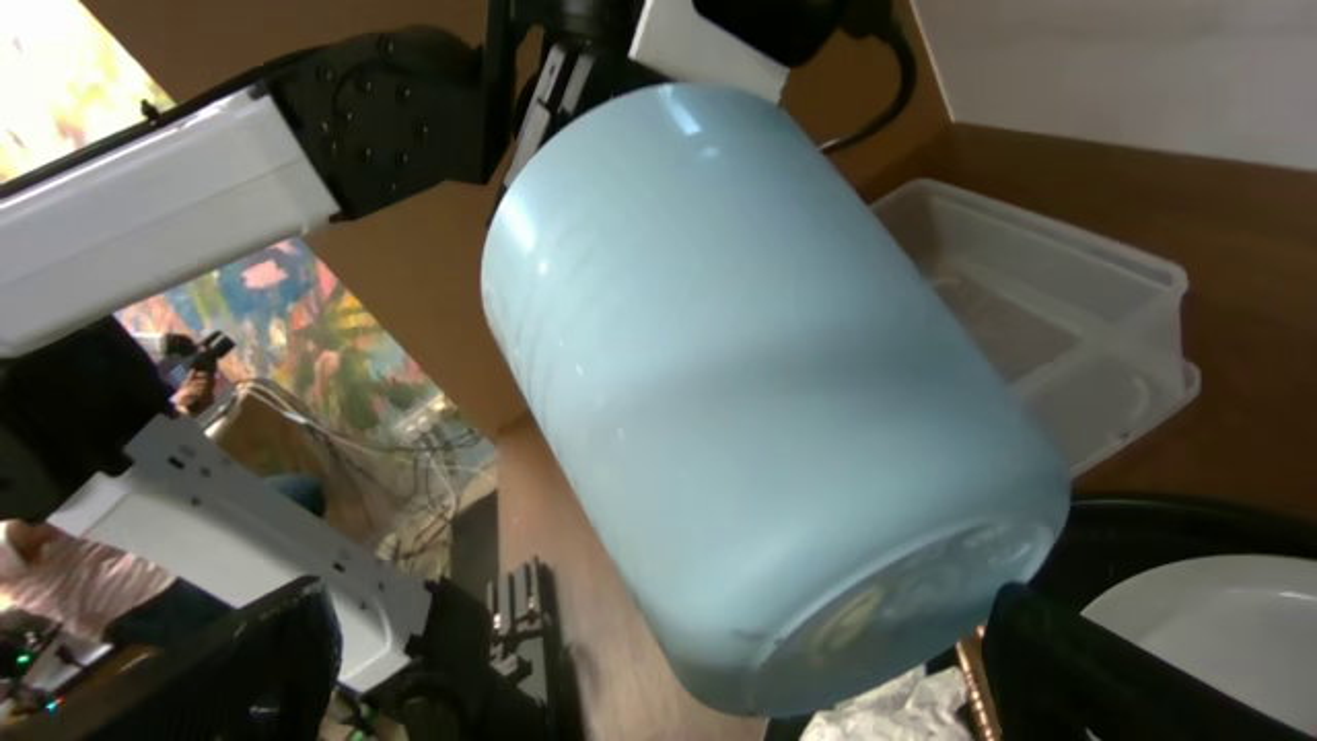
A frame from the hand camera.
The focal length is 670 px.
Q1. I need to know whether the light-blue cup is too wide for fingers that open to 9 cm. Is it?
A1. no

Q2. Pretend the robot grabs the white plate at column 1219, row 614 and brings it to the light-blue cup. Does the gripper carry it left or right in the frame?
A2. left

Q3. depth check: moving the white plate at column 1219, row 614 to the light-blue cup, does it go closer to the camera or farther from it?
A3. closer

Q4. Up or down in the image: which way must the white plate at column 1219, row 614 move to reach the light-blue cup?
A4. up

